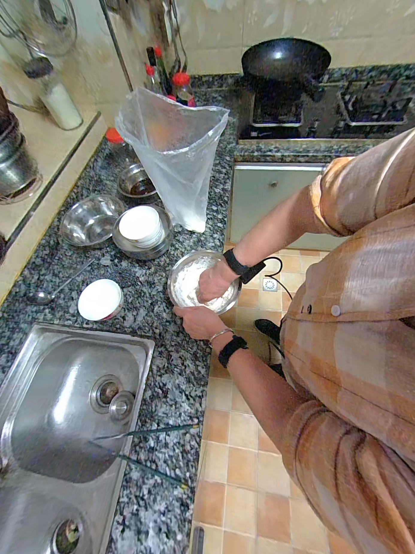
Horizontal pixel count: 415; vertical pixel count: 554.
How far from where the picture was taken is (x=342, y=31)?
2.789 ft

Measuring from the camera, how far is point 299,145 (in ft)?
2.650

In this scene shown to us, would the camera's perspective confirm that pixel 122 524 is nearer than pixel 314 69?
Yes

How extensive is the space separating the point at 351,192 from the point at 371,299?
0.442 feet

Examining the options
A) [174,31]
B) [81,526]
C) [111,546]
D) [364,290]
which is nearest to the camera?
[364,290]

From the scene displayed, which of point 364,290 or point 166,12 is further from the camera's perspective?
point 166,12

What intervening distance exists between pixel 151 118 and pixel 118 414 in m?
0.814

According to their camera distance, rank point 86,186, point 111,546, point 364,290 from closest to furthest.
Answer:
point 364,290, point 111,546, point 86,186

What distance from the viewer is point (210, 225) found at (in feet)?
2.189

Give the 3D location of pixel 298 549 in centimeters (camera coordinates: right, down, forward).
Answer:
(44.0, 131.4, 88.9)

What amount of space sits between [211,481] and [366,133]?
1.847m

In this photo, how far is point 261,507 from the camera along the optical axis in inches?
35.75

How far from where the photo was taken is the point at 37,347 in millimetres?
537

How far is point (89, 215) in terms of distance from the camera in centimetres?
66.0

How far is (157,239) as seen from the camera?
556 mm

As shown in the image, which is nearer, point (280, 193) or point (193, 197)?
point (193, 197)

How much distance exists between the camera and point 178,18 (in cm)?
87.4

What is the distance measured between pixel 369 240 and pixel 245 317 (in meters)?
1.125

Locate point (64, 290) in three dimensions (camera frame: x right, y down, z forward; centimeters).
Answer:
(-46.6, 4.3, 60.1)

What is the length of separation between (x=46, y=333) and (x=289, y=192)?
1.168 m

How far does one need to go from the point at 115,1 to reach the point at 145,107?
63.3 centimetres

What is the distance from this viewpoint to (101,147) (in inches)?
32.30

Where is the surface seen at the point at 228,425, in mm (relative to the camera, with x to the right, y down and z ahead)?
(118, 838, 1042)
